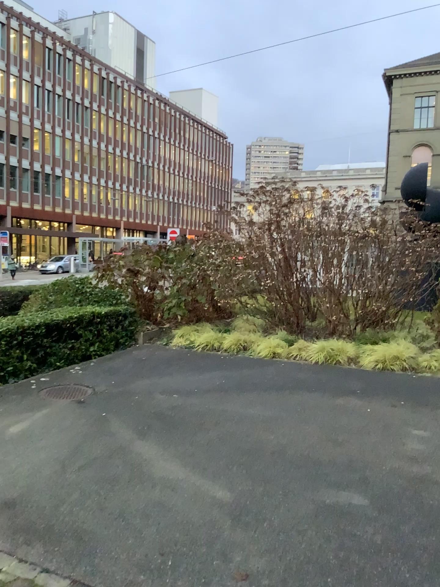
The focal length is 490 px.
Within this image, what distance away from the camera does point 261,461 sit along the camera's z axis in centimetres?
389

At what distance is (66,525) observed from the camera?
2.90 m

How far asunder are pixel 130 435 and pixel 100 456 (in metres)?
0.49

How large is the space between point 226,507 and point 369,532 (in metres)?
0.88

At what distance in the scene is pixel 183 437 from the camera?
4.38 metres

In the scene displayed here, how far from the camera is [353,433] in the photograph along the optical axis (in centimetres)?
450

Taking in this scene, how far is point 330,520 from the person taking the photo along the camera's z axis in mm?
3004

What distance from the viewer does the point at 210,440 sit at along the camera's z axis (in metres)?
4.33

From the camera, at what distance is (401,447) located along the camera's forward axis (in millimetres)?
4199

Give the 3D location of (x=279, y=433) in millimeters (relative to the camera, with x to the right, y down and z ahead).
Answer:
(558, 1349, 4496)

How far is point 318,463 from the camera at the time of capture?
12.6 feet

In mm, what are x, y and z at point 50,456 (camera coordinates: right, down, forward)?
(-1363, 1367, 3941)

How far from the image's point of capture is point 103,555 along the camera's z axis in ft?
8.57

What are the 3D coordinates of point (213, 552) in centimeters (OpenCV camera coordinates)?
(-3, 144, 265)
